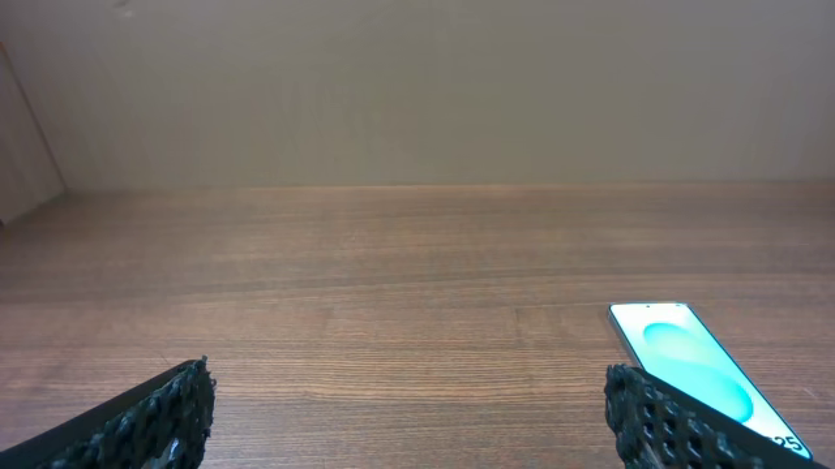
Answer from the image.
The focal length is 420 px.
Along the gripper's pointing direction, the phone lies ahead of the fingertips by 18 cm.
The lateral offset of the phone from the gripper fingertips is 20 cm to the right.
